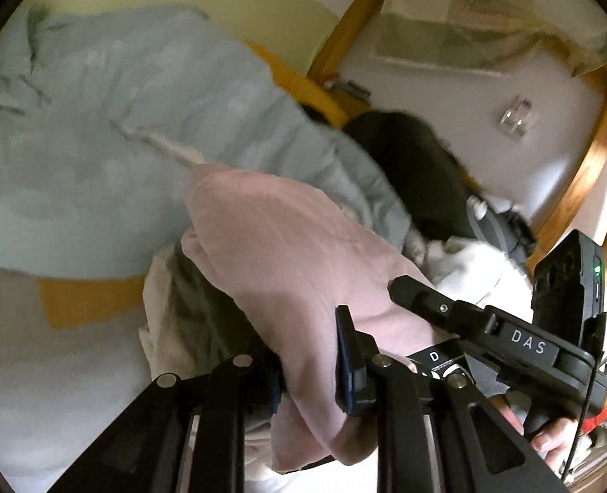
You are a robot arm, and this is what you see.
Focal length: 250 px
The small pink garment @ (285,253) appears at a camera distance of 10.8 cm.
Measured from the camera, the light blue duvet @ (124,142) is 22.0 cm away.
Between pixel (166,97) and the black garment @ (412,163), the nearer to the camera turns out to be pixel (166,97).
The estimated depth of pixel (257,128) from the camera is 33.4 cm.
